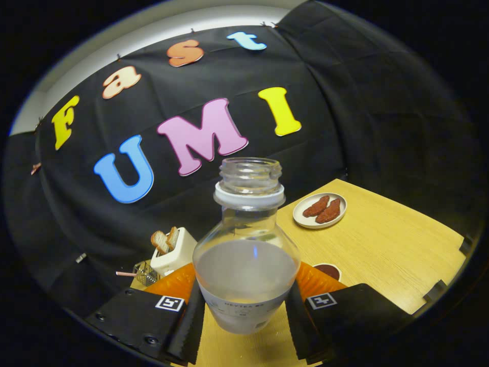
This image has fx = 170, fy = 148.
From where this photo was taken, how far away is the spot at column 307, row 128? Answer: 0.835 m
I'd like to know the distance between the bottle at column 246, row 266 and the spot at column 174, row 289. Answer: 0.055 m
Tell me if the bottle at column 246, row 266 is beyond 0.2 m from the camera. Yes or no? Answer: No
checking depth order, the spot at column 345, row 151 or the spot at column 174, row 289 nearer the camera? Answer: The spot at column 174, row 289
